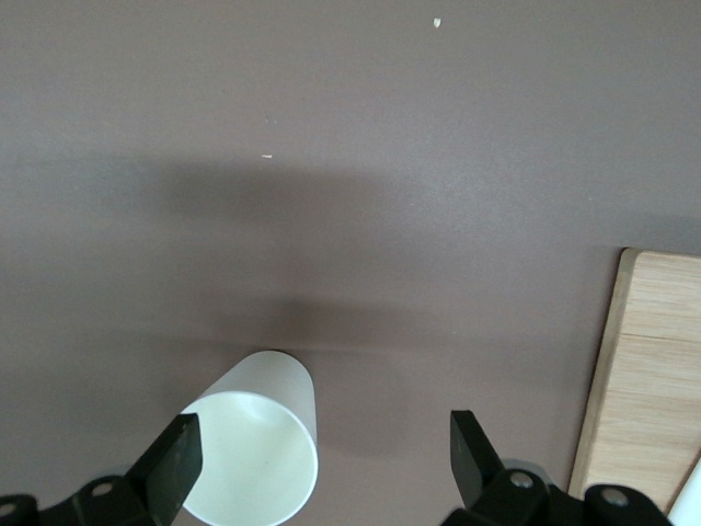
Camera frame vertical offset sign from the gripper's centerline for the cup at (x=254, y=444) = Down
lens-to-cup at (x=254, y=444) distance = 265 mm
lateral move to align with the cup at (x=254, y=444) = Left by 50 mm
